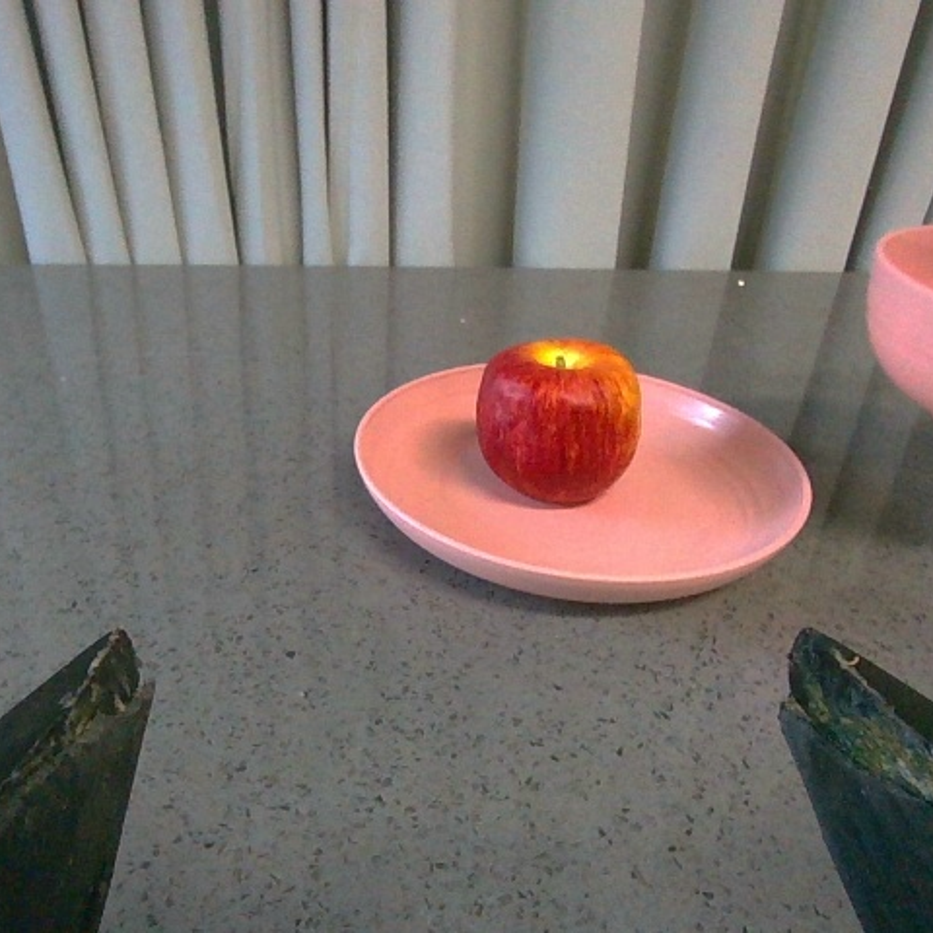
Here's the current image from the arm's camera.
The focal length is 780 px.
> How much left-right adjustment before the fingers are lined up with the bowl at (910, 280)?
19.3 centimetres right or so.
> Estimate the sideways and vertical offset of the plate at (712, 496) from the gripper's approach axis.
Move the gripper 14.2 centimetres right and 11.4 centimetres down.
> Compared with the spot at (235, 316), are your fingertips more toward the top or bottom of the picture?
The fingertips are nearer the bottom of the picture than the spot at (235, 316).
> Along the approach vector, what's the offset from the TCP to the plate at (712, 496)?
About 22.2 centimetres.
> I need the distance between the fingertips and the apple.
22.3 centimetres from the fingertips.
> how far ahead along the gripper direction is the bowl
Roughly 21.3 centimetres.
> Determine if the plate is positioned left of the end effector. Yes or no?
no
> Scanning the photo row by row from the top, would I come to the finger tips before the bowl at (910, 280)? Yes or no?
No.
